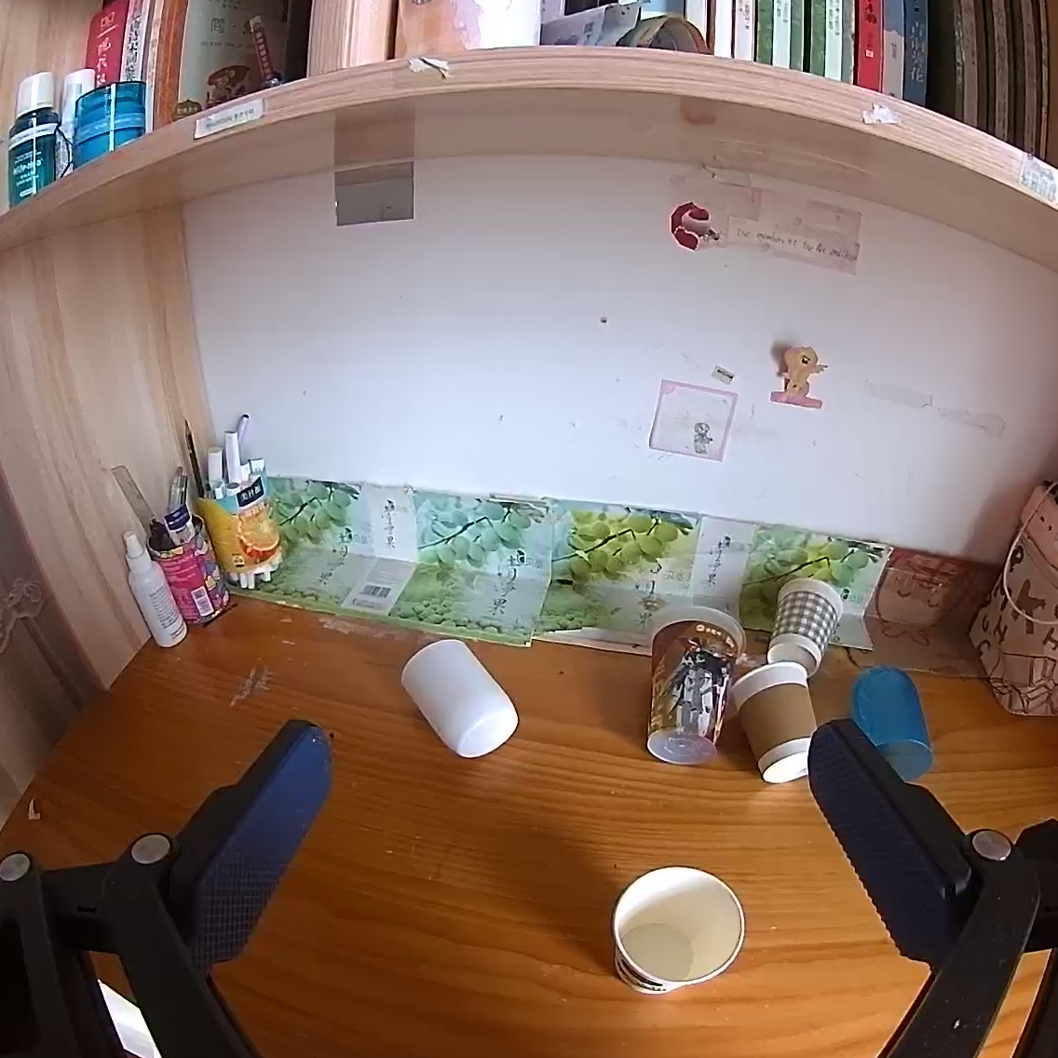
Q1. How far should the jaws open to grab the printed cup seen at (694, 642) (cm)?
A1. 6.1 cm

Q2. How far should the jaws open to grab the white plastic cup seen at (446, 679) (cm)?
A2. 6.0 cm

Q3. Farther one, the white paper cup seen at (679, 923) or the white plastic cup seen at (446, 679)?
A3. The white plastic cup

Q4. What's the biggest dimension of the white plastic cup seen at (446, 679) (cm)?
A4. 10.0 cm

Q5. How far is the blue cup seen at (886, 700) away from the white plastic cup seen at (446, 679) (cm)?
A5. 36.9 cm

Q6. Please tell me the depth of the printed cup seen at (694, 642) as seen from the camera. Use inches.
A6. 17.8 in

